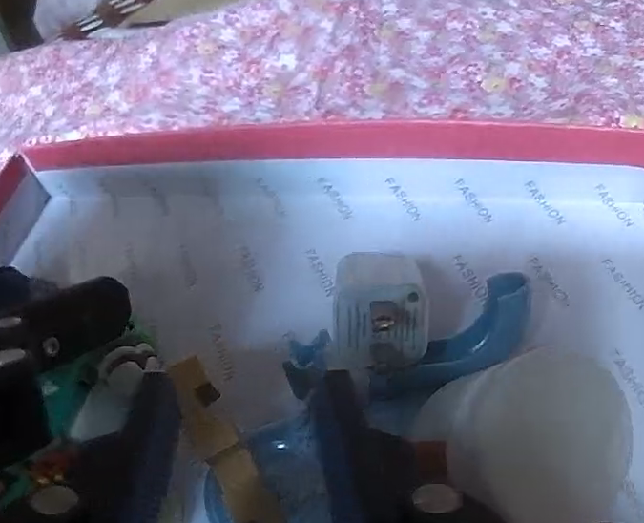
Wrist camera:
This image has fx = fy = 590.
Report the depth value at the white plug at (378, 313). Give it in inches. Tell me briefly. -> 6.2 inches from the camera.
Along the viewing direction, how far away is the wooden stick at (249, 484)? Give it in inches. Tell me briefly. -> Roughly 5.6 inches from the viewpoint.
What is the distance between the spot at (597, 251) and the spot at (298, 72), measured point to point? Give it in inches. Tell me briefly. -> Somewhere around 8.7 inches.
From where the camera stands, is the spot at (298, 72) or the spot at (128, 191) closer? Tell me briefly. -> The spot at (128, 191), I think.
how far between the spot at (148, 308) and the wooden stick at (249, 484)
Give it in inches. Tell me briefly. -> Roughly 3.8 inches in a straight line.
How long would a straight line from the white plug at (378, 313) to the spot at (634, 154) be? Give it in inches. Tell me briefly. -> Roughly 4.3 inches.
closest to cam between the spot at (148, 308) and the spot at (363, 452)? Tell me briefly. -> Looks like the spot at (363, 452).
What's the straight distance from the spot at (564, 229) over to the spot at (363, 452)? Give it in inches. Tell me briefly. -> Looks like 5.4 inches.
